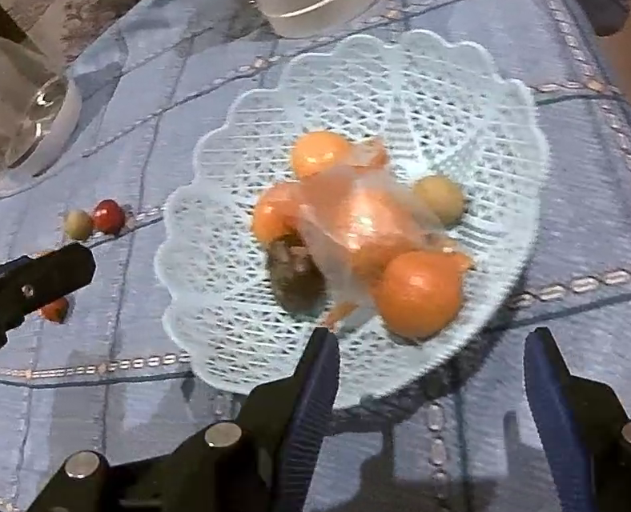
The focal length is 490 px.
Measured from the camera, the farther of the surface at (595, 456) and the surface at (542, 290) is the surface at (542, 290).
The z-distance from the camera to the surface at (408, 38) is 10.3 inches.
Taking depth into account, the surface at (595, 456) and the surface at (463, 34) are 12.7 inches apart.
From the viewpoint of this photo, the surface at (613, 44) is 25.1 inches away.
